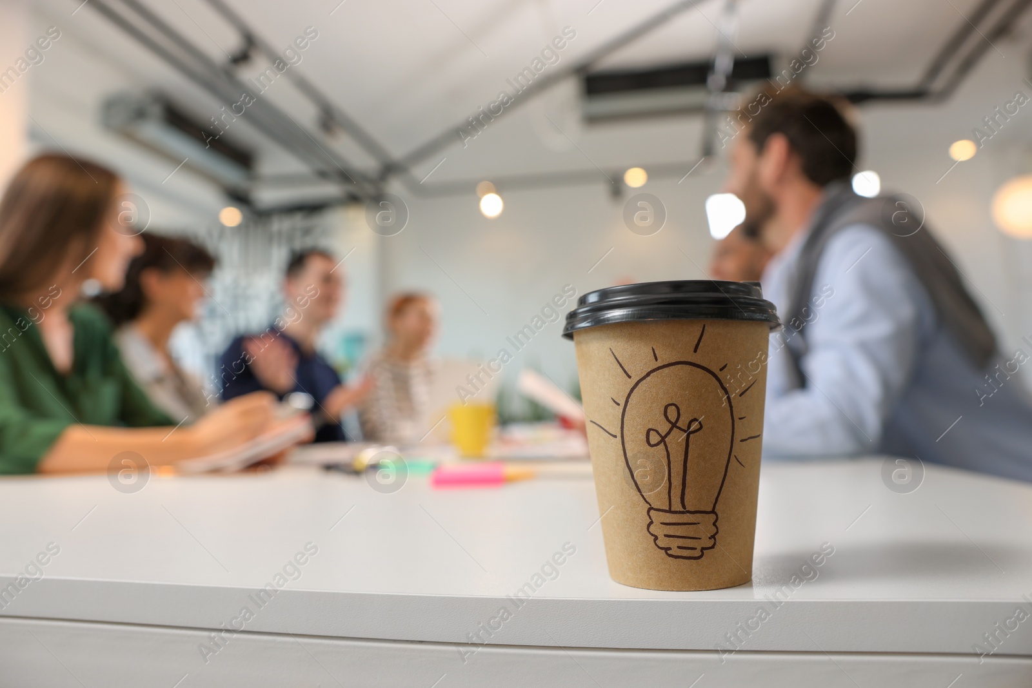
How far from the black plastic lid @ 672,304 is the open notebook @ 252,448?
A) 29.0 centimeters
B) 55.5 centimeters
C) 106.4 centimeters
B
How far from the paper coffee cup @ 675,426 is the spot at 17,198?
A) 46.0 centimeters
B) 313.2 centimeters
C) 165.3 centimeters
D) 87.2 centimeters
D
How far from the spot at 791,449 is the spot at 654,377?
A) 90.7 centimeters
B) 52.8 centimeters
B
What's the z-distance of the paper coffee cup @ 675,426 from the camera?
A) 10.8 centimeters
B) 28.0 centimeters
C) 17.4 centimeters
B
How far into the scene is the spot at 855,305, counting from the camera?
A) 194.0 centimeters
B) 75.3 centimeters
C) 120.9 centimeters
B
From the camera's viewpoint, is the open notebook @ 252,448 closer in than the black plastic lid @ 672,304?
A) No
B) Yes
A
